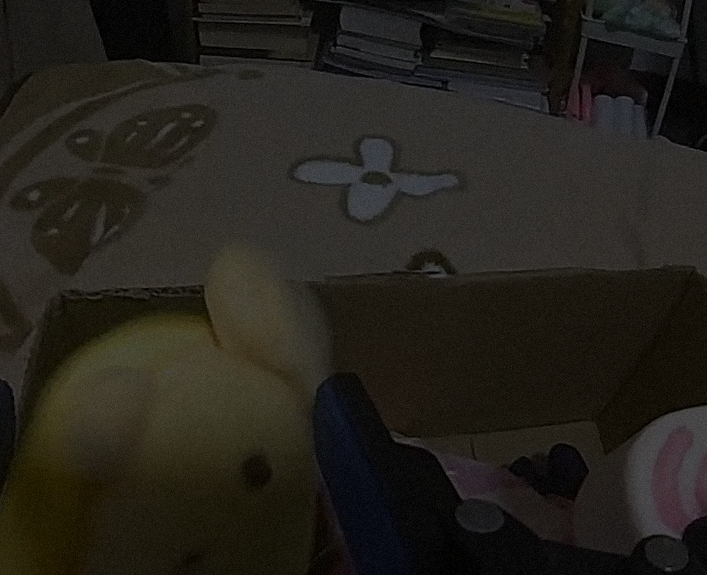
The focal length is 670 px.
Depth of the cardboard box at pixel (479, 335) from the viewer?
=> Roughly 24.8 cm.
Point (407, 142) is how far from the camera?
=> It's about 48.4 cm away.
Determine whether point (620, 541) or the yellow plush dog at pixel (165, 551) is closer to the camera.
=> Pretty sure it's the yellow plush dog at pixel (165, 551).
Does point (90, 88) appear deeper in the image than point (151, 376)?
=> yes
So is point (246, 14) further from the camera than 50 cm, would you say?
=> yes
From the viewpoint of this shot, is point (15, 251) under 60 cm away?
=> yes
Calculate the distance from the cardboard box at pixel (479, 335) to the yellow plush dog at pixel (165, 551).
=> I'd say 16.7 cm.
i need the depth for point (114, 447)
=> I'd estimate 9.7 cm.
